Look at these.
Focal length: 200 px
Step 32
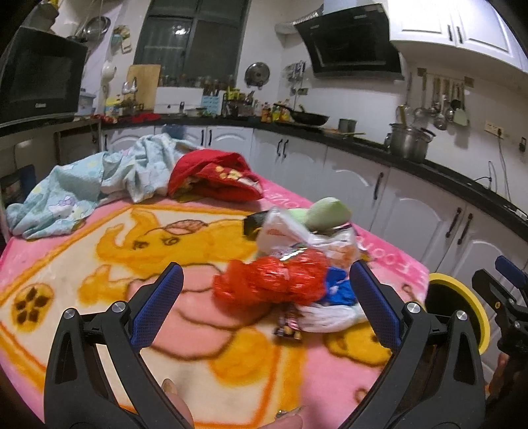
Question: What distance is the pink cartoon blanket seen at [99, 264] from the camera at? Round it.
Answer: 22 centimetres

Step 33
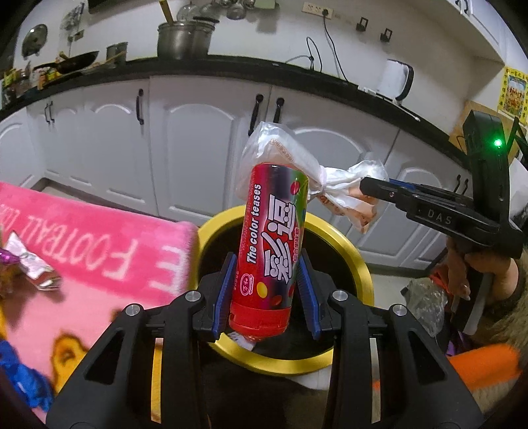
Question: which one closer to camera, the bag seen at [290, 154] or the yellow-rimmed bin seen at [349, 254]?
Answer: the bag

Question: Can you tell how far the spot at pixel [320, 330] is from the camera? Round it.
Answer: 6 centimetres

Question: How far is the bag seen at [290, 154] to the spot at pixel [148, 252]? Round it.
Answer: 17 centimetres

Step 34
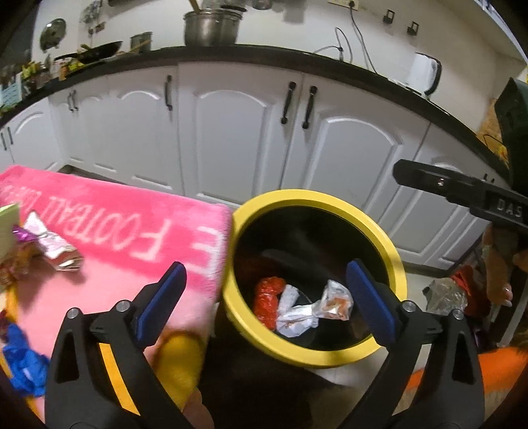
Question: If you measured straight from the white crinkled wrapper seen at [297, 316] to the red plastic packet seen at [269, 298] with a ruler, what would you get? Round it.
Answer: 7 centimetres

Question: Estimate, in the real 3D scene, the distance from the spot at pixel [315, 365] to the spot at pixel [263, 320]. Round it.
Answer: 24 centimetres

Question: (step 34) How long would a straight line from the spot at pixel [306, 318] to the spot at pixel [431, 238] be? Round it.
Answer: 70 centimetres

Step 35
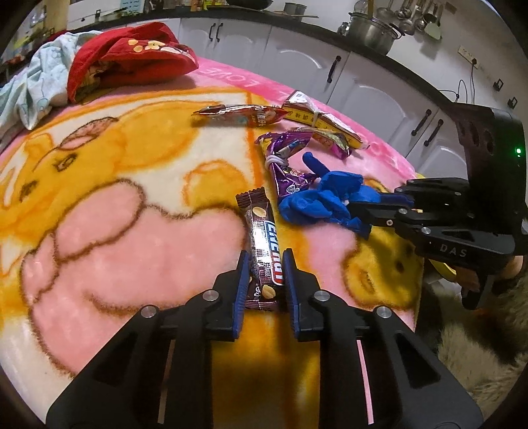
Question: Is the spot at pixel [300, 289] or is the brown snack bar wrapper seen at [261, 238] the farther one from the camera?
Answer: the brown snack bar wrapper seen at [261, 238]

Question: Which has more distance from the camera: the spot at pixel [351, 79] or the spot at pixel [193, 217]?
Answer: the spot at pixel [351, 79]

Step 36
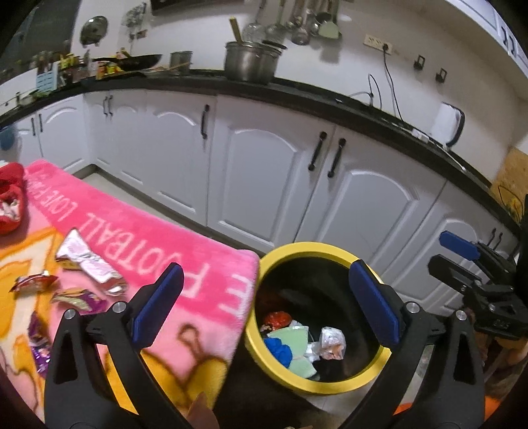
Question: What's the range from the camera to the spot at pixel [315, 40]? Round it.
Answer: 77 centimetres

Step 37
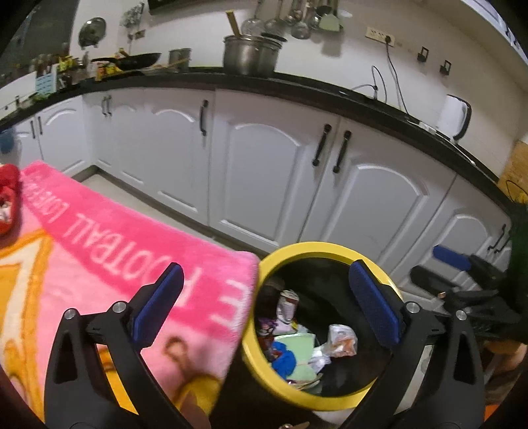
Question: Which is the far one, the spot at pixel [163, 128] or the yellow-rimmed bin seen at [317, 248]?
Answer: the spot at pixel [163, 128]

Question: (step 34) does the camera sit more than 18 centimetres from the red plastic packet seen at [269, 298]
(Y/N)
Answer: Y

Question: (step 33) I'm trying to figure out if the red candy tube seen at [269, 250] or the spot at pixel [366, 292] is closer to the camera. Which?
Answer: the red candy tube seen at [269, 250]

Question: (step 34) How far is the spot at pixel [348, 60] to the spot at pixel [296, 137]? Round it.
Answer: 66 centimetres

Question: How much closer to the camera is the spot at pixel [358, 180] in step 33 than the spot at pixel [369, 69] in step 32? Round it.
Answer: 90 centimetres

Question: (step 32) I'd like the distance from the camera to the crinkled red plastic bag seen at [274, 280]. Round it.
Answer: 19 centimetres

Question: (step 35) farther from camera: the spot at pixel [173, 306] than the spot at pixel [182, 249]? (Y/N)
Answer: N

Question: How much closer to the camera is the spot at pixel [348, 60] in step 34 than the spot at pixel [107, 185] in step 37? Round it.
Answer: 41 centimetres

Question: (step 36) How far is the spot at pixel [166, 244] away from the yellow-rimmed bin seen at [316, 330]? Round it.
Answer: 40 centimetres

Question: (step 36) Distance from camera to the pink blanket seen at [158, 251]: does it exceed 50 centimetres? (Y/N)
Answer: N

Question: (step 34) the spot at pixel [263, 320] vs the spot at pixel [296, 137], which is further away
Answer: the spot at pixel [296, 137]

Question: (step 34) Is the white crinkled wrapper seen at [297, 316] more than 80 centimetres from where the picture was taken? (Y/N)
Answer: N

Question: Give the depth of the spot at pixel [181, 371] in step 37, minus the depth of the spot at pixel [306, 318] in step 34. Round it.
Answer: -24 centimetres

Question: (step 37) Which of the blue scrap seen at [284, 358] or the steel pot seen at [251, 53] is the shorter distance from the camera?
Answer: the blue scrap

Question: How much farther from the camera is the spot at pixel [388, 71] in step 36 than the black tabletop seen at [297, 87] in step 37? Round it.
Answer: 25 centimetres

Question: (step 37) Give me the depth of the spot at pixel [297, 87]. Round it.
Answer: 45 centimetres

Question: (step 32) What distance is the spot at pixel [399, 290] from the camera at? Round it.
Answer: 27 centimetres

